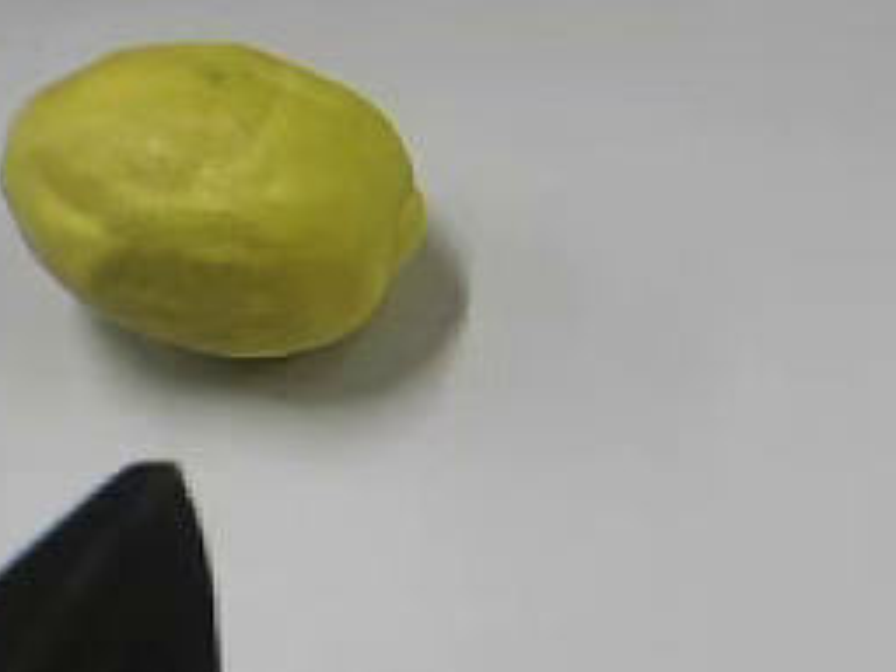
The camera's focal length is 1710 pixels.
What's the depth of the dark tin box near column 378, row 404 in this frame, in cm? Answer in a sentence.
I don't see a dark tin box.

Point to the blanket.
I can't tell, because I don't see any blanket.

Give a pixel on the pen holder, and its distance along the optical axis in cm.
I can't tell, because I don't see any pen holder.

